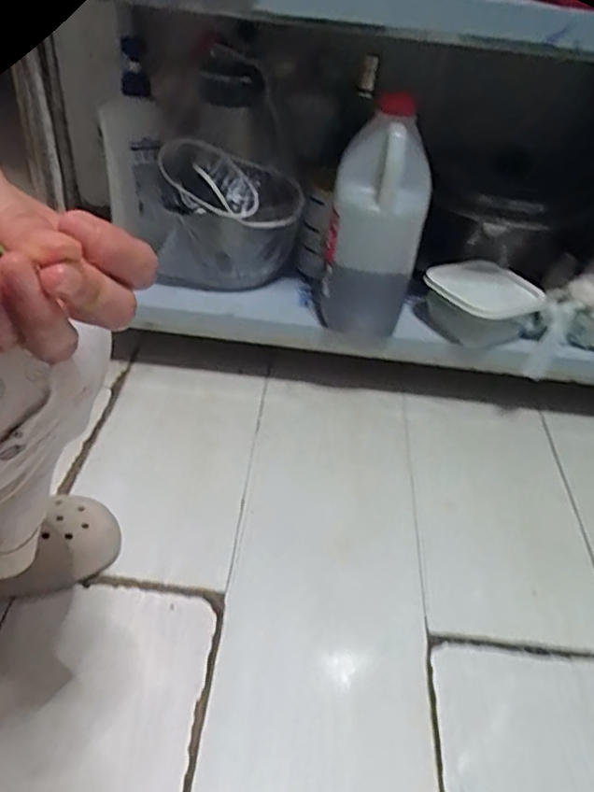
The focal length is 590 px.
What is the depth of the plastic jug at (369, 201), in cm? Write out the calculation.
Endpoints: (401, 93), (353, 336)
Physical span ≈ 28.8 cm
Apparent span = sqrt((401 - 353)^2 + (336 - 93)^2) = 248 px
Depth = focal length * physical span / apparent span = 590 * 28.8 / 248 = 68.5 cm
